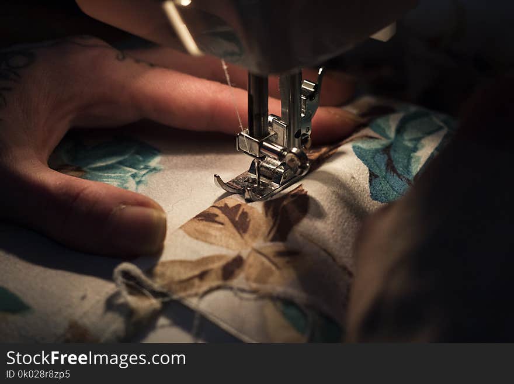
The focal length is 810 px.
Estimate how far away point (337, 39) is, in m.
0.214
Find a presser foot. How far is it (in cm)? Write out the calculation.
Position in the image: (264, 181)
Edge pixels: (218, 186), (308, 170)
Apparent size = sqrt((308 - 218)^2 + (186 - 170)^2) = 91 px
Physical size: about 2.8 cm
Depth = focal length * physical size / apparent size = 810 * 2.8 / 91 = 24.9 cm
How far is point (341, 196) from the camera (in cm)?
24.4
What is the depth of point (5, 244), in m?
0.244
